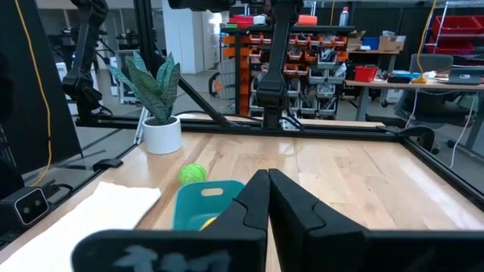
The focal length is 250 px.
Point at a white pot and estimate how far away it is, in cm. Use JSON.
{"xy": [162, 135], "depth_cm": 60.8}
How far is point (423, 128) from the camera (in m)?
0.692
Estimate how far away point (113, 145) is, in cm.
272.2
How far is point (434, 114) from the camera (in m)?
2.542
